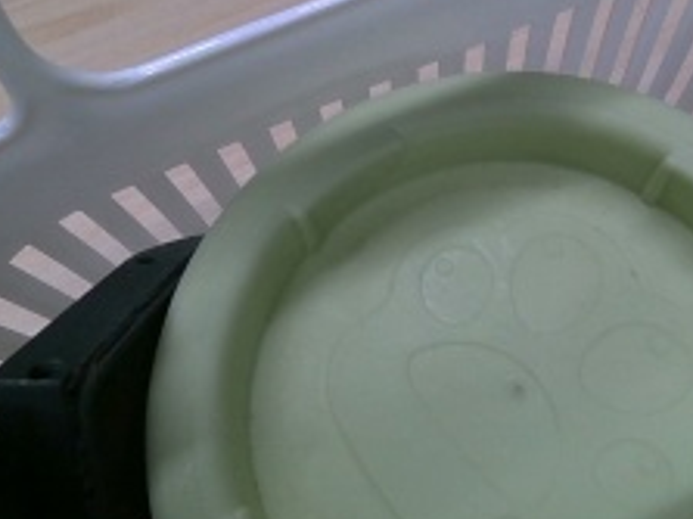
(1) What's the distance to the pale green round plastic lid at pixel [529, 365] from the camera position?
Solution: About 7.1cm.
(2) Please give distance of the surface at [495, 76] from the pale green round plastic lid at pixel [529, 365].
Solution: About 3.4cm.
(3) How far would I have to move to get from the surface at [138, 150] to the surface at [23, 104] in a straight line?
Solution: About 1.6cm.
(4) So how far away from us is the surface at [23, 104] in this picture?
Solution: About 8.1cm.
(5) How far is the surface at [138, 150] from where the picture was taken?
Solution: About 9.4cm.
(6) Guess how far the surface at [439, 455] is from the lens.
Solution: About 6.9cm.
(7) I'd like the distance from the camera to the surface at [573, 156].
Solution: About 7.6cm.
(8) How much distance lies between the surface at [573, 156] and the surface at [688, 119], point to point?
Solution: About 1.4cm.
